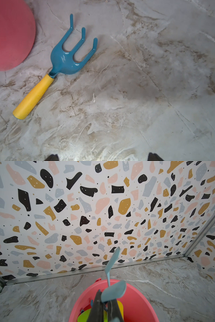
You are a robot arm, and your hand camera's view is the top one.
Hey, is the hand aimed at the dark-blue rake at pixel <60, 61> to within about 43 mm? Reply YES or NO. NO
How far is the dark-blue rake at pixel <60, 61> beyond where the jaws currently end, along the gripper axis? Approximately 163 mm
